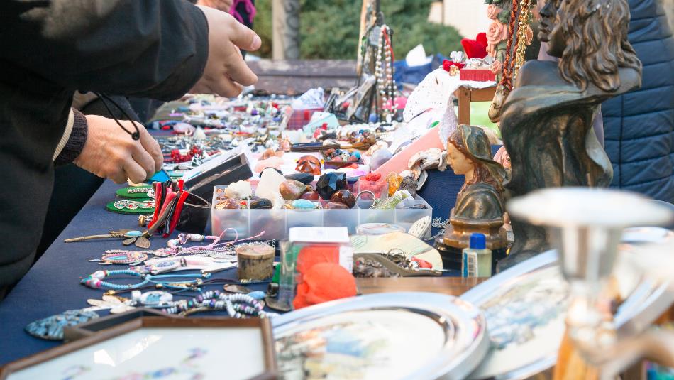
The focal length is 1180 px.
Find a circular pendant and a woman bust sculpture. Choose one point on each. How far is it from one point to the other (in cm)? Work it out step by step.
Circular pendant: pixel (58, 324), depth ~ 106.4 cm
Woman bust sculpture: pixel (475, 190), depth ~ 122.6 cm
Difference in the image plane ~ 41.2 cm
Depth difference = 122.6 - 106.4 = 16.2 cm
Total distance = sqrt(difference in the image plane**2 + depth difference**2) = sqrt(41.2**2 + 16.2**2) = 44.3 cm
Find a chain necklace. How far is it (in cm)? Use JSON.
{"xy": [385, 70], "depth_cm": 250.6}
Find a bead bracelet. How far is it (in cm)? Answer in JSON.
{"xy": [147, 278], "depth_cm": 122.5}
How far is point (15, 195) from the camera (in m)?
1.14
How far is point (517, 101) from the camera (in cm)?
114.7
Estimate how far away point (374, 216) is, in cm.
140.3
